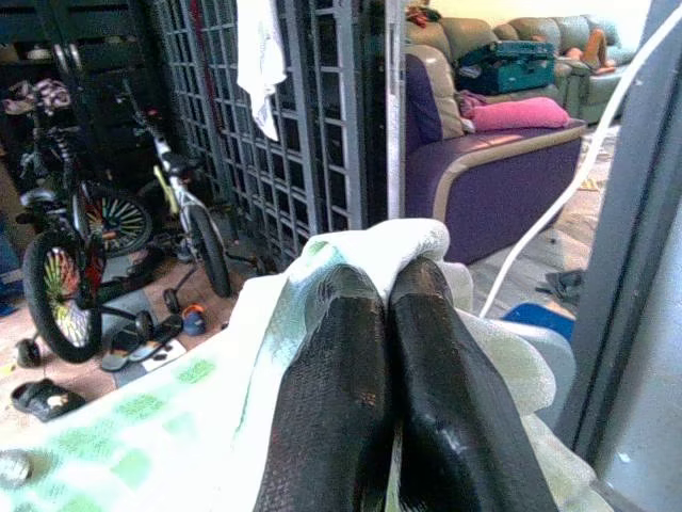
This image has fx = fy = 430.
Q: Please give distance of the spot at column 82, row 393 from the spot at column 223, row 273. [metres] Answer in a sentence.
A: The Euclidean distance from the spot at column 82, row 393 to the spot at column 223, row 273 measures 0.54 meters.
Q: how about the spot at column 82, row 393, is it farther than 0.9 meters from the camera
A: yes
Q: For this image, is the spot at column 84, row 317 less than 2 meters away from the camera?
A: yes
